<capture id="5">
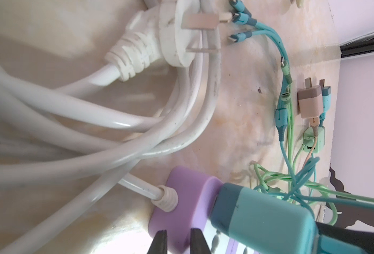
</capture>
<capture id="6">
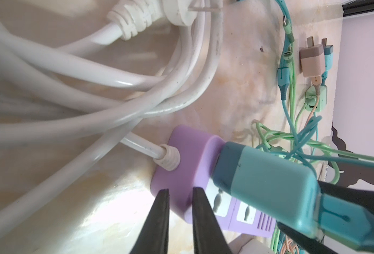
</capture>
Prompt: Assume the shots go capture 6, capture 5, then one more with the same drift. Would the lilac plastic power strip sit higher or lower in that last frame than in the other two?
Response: Lower

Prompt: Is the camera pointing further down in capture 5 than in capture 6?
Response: No

